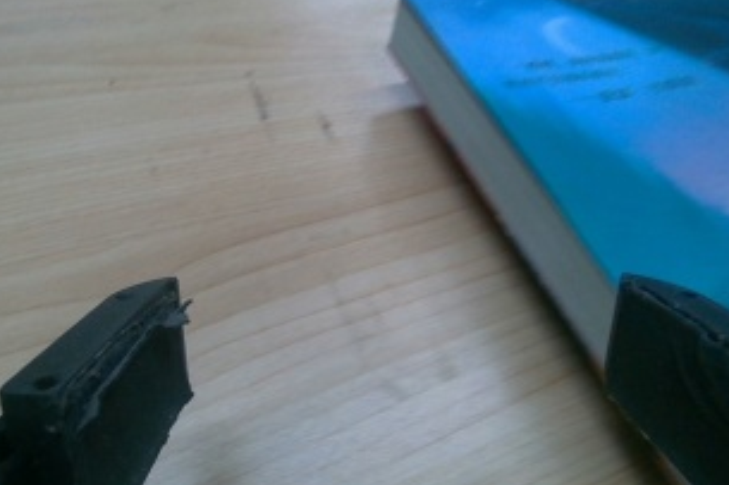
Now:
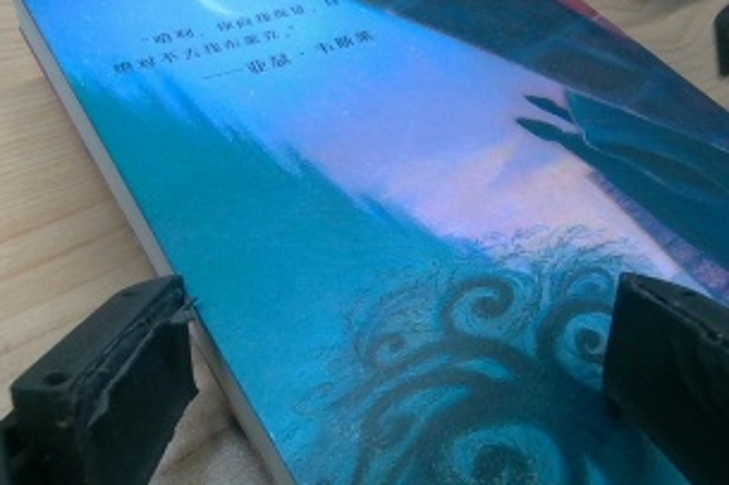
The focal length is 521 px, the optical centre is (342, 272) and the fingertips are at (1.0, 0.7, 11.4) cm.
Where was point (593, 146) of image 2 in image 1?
out of view
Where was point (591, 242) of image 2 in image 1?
out of view
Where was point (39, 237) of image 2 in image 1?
[400, 207]
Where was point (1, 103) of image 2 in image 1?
[357, 102]
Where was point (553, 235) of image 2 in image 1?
out of view
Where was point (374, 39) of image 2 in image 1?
[698, 84]
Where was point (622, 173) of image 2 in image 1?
out of view
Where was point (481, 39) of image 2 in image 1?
out of view
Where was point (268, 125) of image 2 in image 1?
[624, 143]
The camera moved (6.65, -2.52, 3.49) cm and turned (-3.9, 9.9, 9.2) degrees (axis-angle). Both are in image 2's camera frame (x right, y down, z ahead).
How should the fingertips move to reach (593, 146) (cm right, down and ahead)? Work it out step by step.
Same point in image 1: out of view, so can't triangulate
Estimated depth ≈ 13.4 cm
Right of the camera = (x - centre x) · depth / focal length = (593 - 342) · 13.4 / 521 = 6.5 cm
Down from the camera = (y - centre y) · depth / focal length = (146 - 272) · 13.4 / 521 = -3.2 cm
Offset = (right, down, depth) - fingertips = (6.5, -3.2, 13.4) - (1.0, 0.7, 11.4) = (5.5, -3.9, 2.0) cm
Between the fingers? no
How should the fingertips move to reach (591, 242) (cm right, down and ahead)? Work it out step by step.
Same point in image 1: out of view, so can't triangulate
Estimated depth ≈ 11.1 cm
Right of the camera = (x - centre x) · depth / focal length = (591 - 342) · 11.1 / 521 = 5.3 cm
Down from the camera = (y - centre y) · depth / focal length = (242 - 272) · 11.1 / 521 = -0.6 cm
Offset = (right, down, depth) - fingertips = (5.3, -0.6, 11.1) - (1.0, 0.7, 11.4) = (4.3, -1.3, -0.3) cm
Between the fingers? maybe
